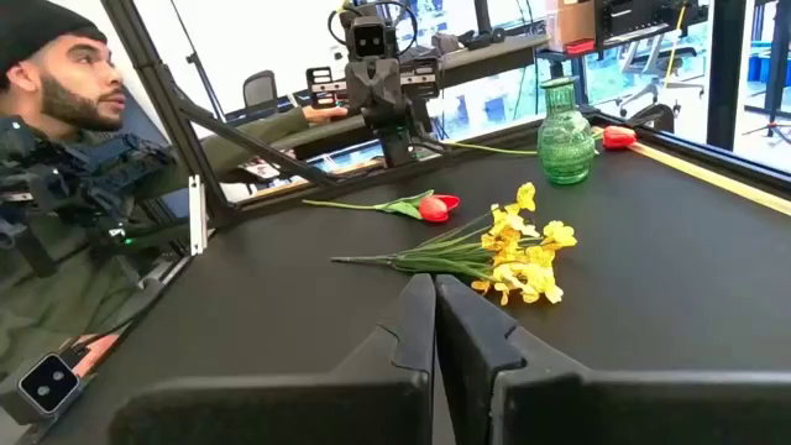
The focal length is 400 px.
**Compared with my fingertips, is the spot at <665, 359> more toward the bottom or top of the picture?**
bottom

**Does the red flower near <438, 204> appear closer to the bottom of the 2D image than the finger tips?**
no

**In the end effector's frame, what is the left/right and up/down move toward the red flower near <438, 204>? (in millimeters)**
37 right / 111 down

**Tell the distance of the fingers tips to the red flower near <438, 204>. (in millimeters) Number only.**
437

